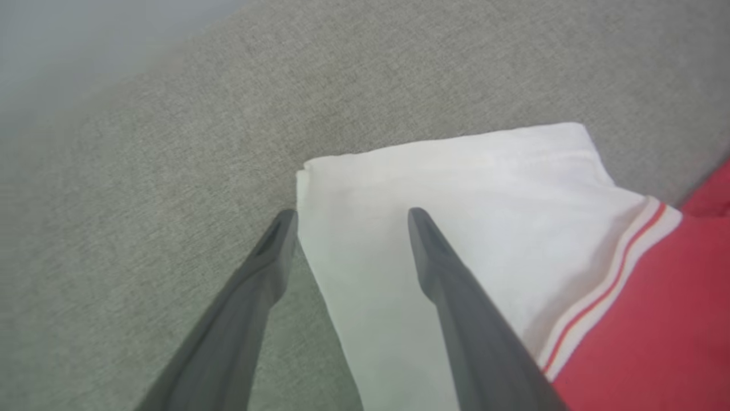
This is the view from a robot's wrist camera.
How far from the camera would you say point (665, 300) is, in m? ~0.120m
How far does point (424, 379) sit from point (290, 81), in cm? ~15.6cm
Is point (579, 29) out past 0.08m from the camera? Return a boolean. true
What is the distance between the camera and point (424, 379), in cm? ~11.5cm
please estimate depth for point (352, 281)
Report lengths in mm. ~122mm
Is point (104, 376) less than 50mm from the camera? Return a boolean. false
